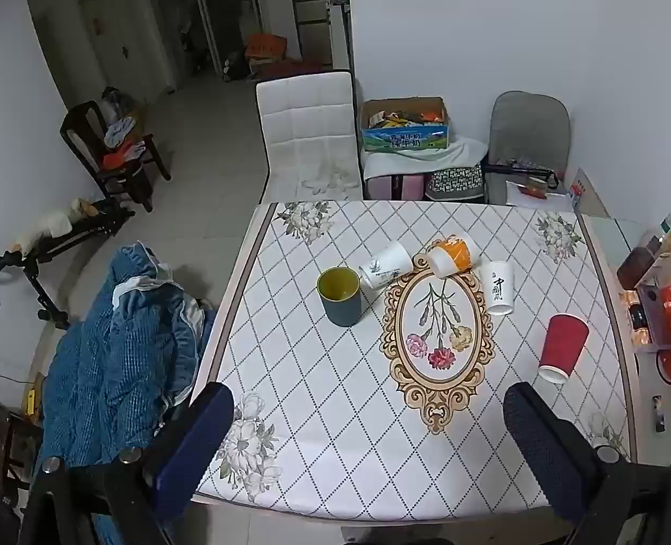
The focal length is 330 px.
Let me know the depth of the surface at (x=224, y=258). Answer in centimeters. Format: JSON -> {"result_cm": 176.2}
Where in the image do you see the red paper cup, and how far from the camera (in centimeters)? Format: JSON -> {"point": [561, 348], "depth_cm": 46.0}
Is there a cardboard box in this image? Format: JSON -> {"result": true}
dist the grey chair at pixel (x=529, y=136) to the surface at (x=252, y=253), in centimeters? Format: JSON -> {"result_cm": 124.7}
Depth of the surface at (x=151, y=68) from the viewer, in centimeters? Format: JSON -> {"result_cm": 343.6}
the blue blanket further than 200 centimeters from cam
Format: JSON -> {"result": false}
